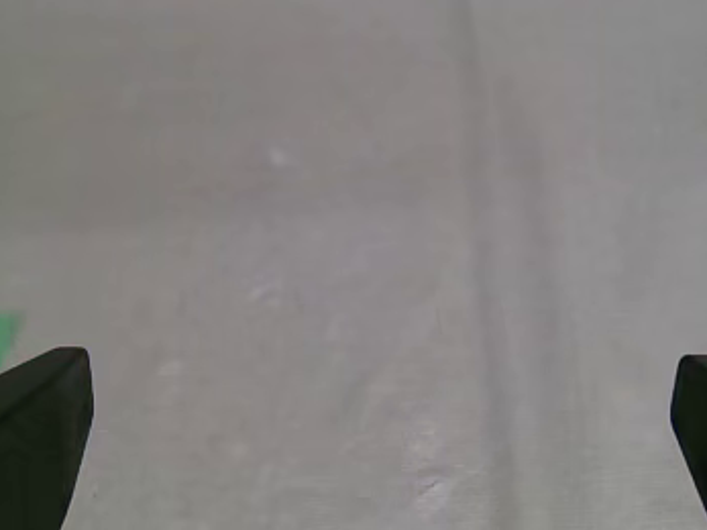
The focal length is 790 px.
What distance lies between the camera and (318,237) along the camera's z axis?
27.9 cm

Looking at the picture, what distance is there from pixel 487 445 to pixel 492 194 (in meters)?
0.088

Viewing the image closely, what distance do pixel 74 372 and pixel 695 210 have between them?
254 millimetres

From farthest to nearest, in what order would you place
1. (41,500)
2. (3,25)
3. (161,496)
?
(3,25)
(161,496)
(41,500)

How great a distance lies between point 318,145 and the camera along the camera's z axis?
285 mm

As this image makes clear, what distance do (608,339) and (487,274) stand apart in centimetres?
4.8

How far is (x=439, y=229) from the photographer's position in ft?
0.931

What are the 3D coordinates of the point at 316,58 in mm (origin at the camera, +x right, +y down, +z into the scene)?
(-14, -77, 290)

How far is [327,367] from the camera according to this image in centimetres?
27.2

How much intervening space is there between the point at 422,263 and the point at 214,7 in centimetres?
12.3

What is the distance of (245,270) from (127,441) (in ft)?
0.230

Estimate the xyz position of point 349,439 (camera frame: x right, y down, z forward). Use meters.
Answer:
(-0.002, 0.059, 0.269)

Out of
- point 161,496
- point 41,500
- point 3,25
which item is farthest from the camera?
point 3,25

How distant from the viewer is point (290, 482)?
0.868 ft

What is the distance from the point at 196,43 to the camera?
287 millimetres

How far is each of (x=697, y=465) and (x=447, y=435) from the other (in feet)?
0.562

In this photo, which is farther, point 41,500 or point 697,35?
point 697,35

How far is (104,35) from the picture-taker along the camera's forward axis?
28.5 cm

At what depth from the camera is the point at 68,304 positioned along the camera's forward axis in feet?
0.878

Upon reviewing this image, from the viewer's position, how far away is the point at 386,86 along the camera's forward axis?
290 millimetres

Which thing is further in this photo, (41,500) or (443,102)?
(443,102)

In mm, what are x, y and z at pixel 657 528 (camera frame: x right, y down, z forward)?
(101, 88, 270)

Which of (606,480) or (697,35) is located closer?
(606,480)
